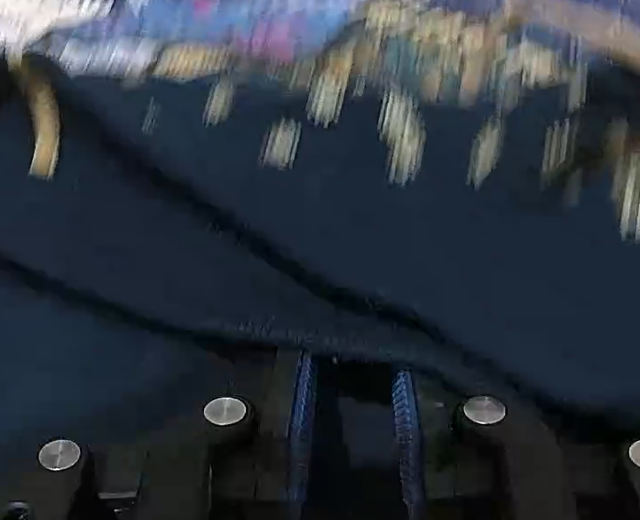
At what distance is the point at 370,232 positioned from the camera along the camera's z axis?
0.128 metres

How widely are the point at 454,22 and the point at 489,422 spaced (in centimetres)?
18.7

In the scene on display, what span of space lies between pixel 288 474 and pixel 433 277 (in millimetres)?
61

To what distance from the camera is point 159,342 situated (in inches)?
5.36

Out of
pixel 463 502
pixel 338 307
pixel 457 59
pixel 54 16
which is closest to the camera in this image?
pixel 463 502

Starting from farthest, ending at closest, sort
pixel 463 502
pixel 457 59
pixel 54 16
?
pixel 54 16, pixel 457 59, pixel 463 502

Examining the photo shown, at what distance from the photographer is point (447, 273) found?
0.390ft

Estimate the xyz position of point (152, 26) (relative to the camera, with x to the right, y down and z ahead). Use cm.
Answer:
(-9.5, -12.5, 27.0)

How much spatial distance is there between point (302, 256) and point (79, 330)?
0.221 ft

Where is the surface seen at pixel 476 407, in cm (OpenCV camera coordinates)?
(2.4, 2.4, 8.0)

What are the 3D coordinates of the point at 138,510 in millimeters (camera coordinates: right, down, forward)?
(-23, 33, 63)

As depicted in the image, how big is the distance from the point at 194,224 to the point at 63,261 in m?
0.042

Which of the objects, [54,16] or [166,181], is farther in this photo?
[54,16]

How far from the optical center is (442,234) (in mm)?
125

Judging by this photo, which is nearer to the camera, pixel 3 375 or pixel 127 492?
pixel 127 492

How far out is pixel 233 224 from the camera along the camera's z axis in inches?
5.52

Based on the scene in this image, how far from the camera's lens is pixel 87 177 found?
158 mm

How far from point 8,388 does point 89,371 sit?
0.028 metres

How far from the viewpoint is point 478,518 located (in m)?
0.069

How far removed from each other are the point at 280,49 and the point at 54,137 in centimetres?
9.6

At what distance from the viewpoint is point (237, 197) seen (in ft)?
0.462

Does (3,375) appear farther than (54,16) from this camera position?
No

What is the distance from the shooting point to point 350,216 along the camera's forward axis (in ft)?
0.431
